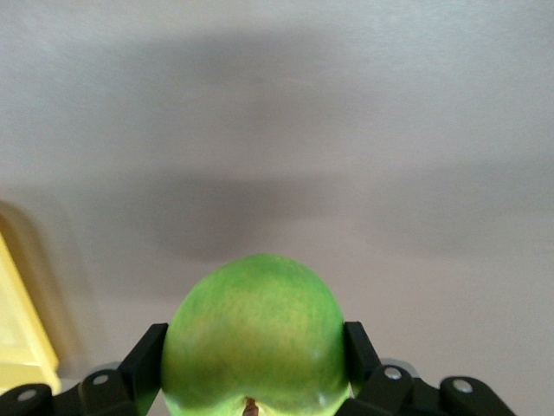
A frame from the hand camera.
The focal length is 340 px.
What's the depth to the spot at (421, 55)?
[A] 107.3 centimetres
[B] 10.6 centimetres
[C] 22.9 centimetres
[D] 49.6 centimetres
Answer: C
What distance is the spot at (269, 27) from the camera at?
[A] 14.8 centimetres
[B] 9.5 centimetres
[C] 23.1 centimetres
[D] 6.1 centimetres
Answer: C
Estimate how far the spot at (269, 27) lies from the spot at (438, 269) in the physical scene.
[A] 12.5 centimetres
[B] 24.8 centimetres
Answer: B
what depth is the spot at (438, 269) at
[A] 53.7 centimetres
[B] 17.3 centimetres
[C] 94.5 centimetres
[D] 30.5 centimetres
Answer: D
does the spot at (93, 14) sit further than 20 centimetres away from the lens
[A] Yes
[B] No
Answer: A
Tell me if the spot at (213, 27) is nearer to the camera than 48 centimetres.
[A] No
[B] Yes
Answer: B
